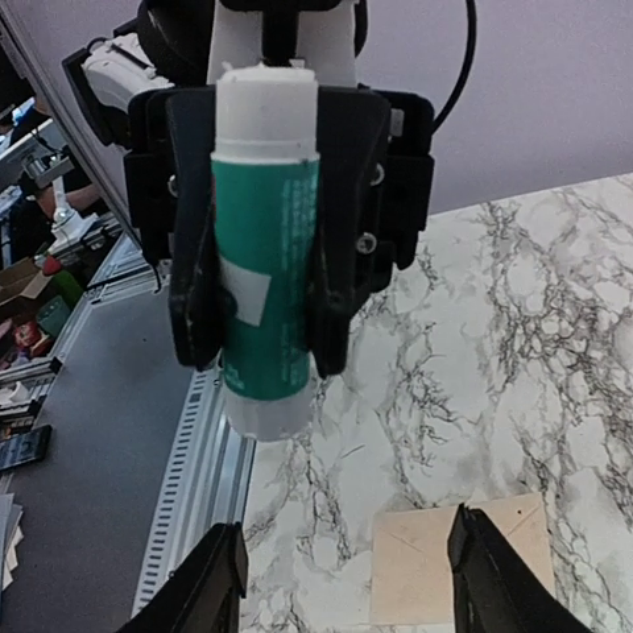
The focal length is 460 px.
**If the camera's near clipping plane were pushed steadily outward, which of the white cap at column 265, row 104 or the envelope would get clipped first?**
The white cap.

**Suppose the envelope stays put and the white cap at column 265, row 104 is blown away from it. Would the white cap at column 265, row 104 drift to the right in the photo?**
No.

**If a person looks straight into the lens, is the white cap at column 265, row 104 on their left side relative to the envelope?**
No.

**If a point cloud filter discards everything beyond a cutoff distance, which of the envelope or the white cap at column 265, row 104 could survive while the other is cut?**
The white cap.

